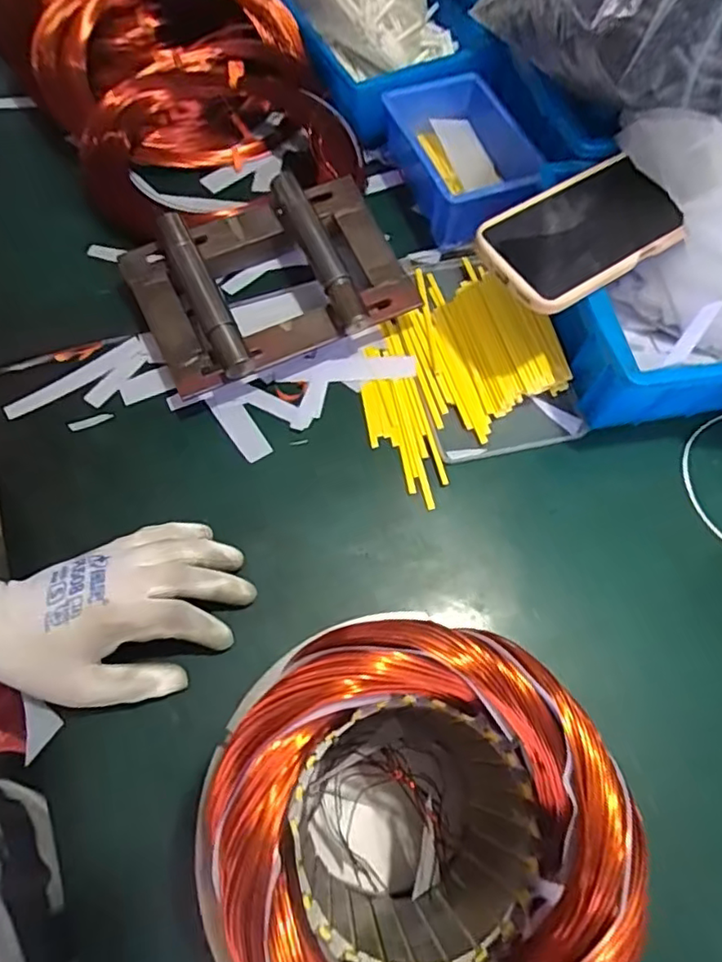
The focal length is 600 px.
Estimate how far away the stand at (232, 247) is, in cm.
46.2
